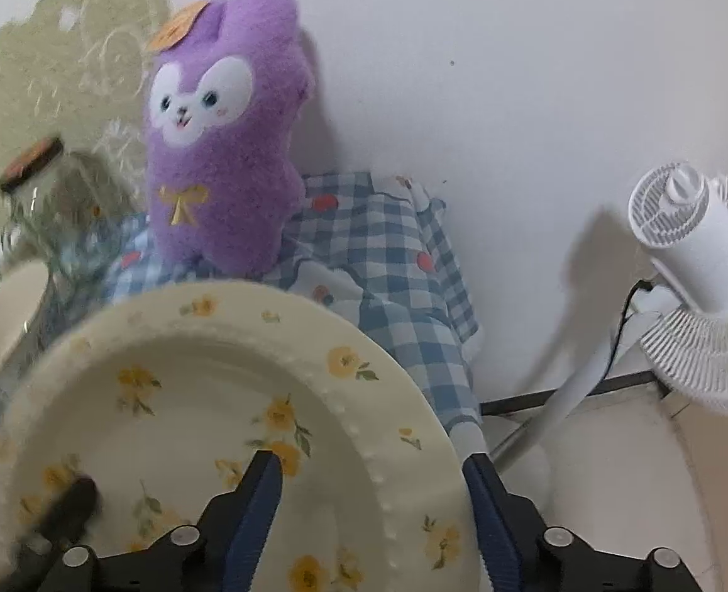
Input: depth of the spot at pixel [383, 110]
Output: ~33.5cm
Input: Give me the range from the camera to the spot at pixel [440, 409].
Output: ~20.1cm
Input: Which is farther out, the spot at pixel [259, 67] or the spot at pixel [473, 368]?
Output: The spot at pixel [473, 368]
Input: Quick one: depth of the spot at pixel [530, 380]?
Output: ~80.6cm
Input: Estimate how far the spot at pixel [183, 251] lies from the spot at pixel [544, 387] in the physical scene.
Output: ~84.0cm
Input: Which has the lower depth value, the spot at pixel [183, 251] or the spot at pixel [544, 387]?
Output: The spot at pixel [183, 251]
